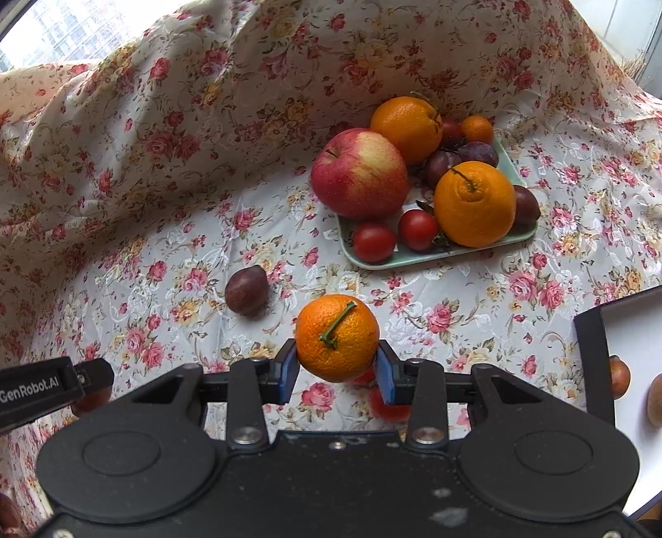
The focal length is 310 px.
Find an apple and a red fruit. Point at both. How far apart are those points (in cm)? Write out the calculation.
Apple: at (359, 180), depth ~ 20.9 cm
Red fruit: at (375, 241), depth ~ 23.5 cm
Difference in the image plane ~ 4.3 cm
Depth difference = 23.5 - 20.9 = 2.6 cm
Straight-line distance = sqrt(difference in the image plane**2 + depth difference**2) = sqrt(4.3**2 + 2.6**2) = 5.0 cm
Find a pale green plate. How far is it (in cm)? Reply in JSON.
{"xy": [403, 256], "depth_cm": 25.0}
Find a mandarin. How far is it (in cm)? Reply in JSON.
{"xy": [474, 197], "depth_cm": 19.5}
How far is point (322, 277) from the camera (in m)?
0.257
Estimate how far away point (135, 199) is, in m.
0.294
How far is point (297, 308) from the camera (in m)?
0.249
